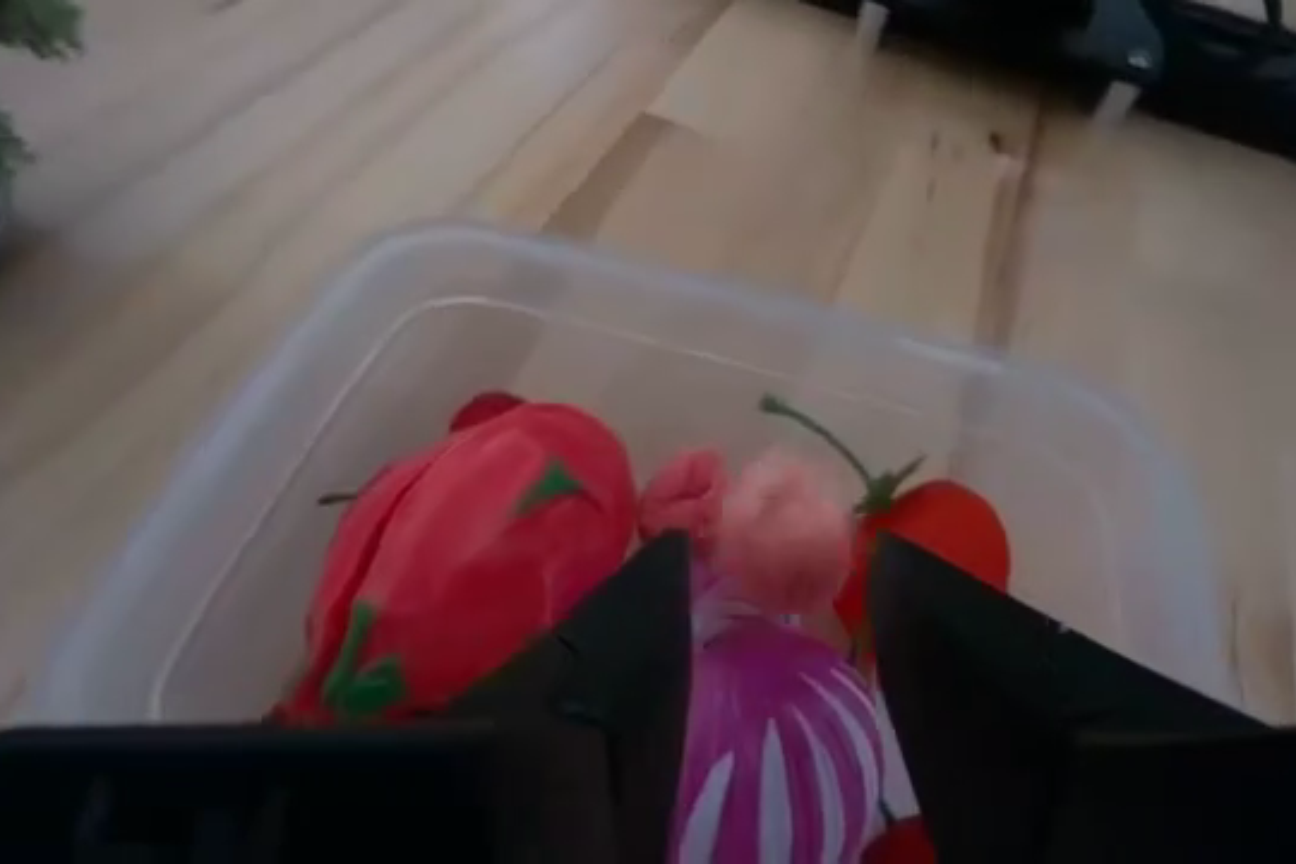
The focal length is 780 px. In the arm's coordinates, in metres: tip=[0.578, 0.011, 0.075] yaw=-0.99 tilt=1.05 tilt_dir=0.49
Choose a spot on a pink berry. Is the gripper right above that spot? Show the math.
Pink berry: at (776, 531)
Spot straight below the gripper: (750, 644)
Error right in the image ~ 0.007 m
Error up in the image ~ 0.023 m
Image right, in the arm's axes = (cos(yaw), sin(yaw)) = (cos(-0.99), sin(-0.99)) = (0.549, -0.836)
Image up, in the arm's axes = (-sin(yaw), cos(yaw)) = (0.836, 0.549)
Move = error right * image right + error up * image up = 0.007 * (0.549, -0.836) + 0.023 * (0.836, 0.549) = (0.023, 0.007) m
Goal = tip + move = (0.578, 0.011) + (0.023, 0.007) = (0.601, 0.018) m
Length of the move = sqrt(0.023**2 + 0.007**2) = 0.024 m
Lined up (within 0.02 m)? 0.024 >= 0.02, so no
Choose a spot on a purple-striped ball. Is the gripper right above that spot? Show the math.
Purple-striped ball: at (776, 745)
Spot straight below the gripper: (750, 644)
Error right in the image ~ 0.003 m
Error up in the image ~ -0.017 m
Image right, in the arm's axes = (cos(yaw), sin(yaw)) = (cos(-0.99), sin(-0.99)) = (0.549, -0.836)
Image up, in the arm's axes = (-sin(yaw), cos(yaw)) = (0.836, 0.549)
Move = error right * image right + error up * image up = 0.003 * (0.549, -0.836) + (-0.017) * (0.836, 0.549) = (-0.013, -0.012) m
Goal = tip + move = (0.578, 0.011) + (-0.013, -0.012) = (0.565, -0.001) m
Length of the move = sqrt((-0.013)**2 + (-0.012)**2) = 0.018 m
Lined up (within 0.02 m)? 0.018 < 0.02, so yes
